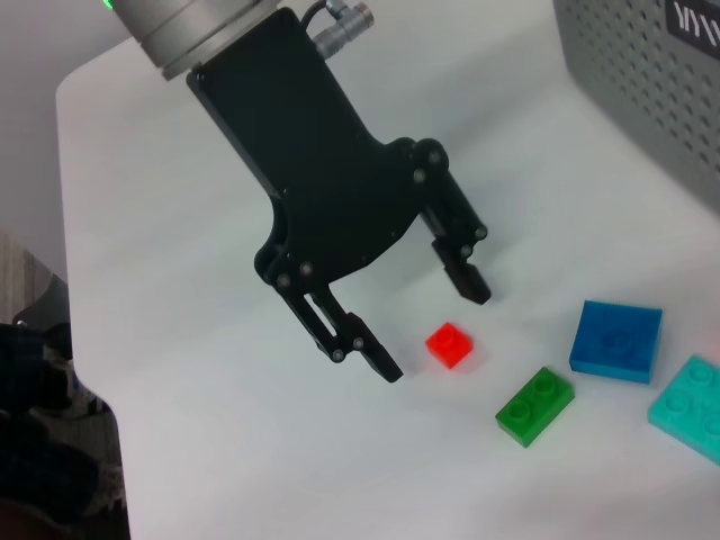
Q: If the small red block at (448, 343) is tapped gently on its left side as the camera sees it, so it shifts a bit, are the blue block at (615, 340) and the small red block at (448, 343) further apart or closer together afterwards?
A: closer together
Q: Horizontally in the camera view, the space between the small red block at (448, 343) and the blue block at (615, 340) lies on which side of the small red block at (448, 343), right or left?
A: right
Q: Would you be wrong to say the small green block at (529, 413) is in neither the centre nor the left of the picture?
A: no
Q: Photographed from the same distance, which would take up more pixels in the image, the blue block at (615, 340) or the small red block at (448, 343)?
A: the blue block
